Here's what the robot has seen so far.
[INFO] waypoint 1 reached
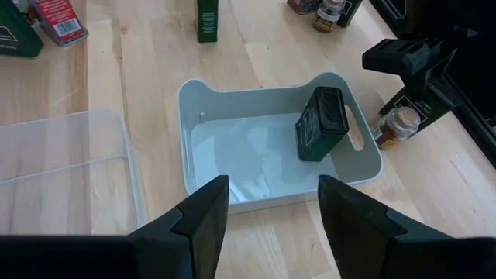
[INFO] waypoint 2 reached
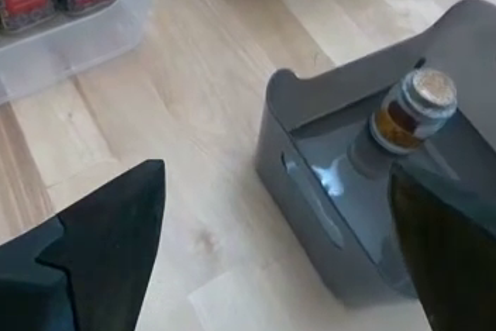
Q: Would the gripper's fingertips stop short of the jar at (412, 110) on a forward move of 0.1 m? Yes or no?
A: Yes
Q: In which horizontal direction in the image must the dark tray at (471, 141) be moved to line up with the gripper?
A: Left
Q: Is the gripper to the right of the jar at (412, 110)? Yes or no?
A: No
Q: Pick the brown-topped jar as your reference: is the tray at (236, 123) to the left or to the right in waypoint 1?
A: Left
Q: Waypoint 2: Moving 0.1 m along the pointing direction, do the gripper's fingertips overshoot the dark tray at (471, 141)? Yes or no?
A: No
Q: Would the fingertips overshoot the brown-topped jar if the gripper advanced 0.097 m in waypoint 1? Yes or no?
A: No
